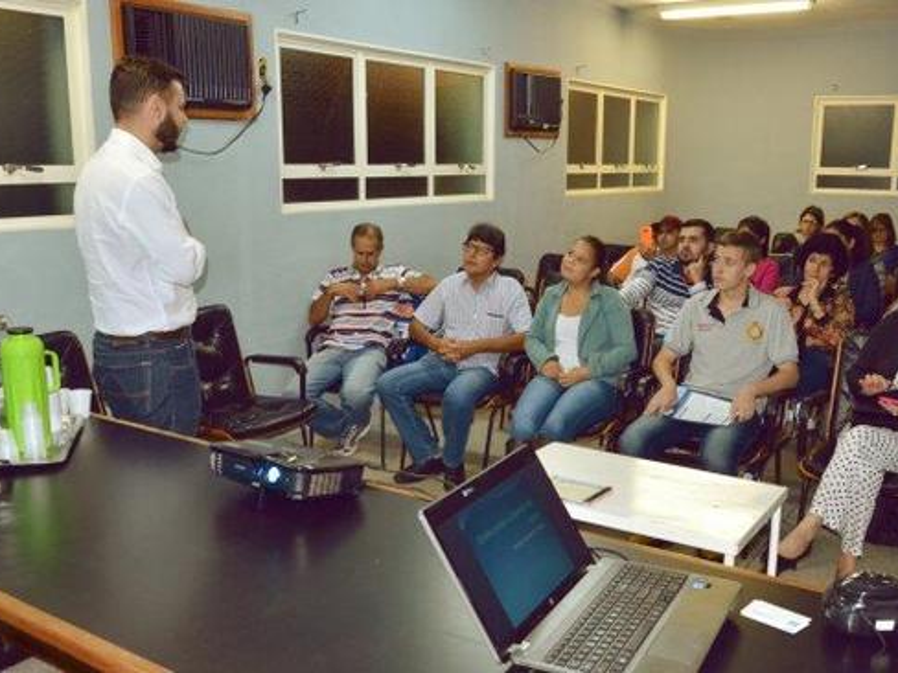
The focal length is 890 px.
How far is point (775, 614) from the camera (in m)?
1.359
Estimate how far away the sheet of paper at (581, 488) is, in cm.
242.6
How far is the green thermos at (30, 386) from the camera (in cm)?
193.8
